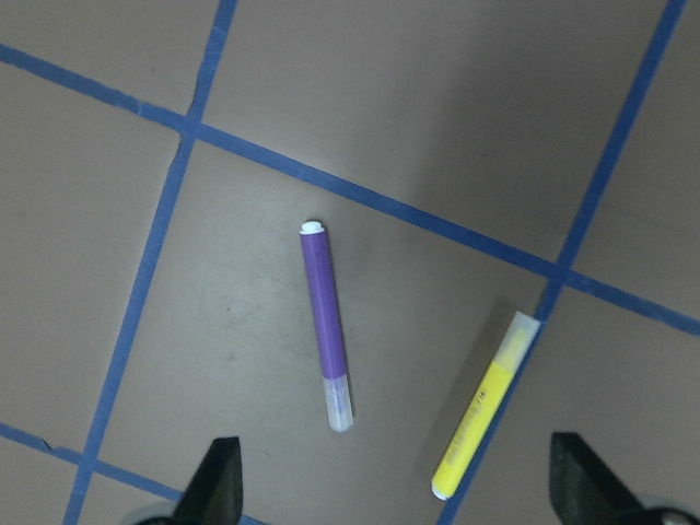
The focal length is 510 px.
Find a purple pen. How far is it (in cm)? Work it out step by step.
Location: (326, 326)
Edge pixels: (311, 220), (344, 431)
Size in the image = √((344 − 311)² + (431 − 220)²) = 214 px
True size ≈ 13.9 cm
Depth = focal length × true size ÷ size in the image = 510 × 13.9 ÷ 214 = 33.1 cm
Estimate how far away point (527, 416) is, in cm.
33.2
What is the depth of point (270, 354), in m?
0.329
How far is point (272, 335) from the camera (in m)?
0.327
